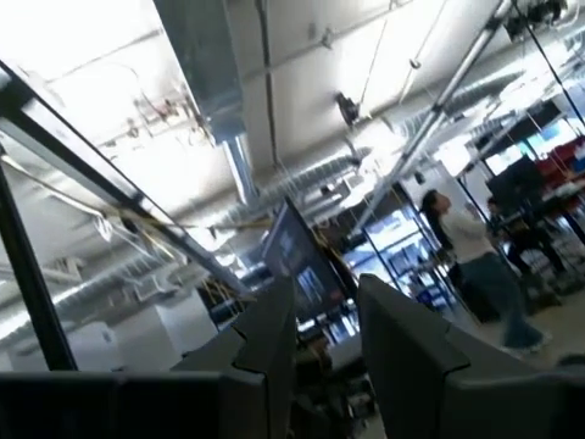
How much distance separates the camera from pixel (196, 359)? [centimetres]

6.2 centimetres or so.

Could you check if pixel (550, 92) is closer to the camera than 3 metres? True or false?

false

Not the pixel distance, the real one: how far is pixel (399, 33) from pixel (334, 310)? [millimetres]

About 3022 millimetres apart.

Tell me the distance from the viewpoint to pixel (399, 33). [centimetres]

About 343.3 centimetres.

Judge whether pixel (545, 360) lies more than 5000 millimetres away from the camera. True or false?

false

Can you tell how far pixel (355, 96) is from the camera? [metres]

Pixel (355, 96) sits about 4.102 metres away.

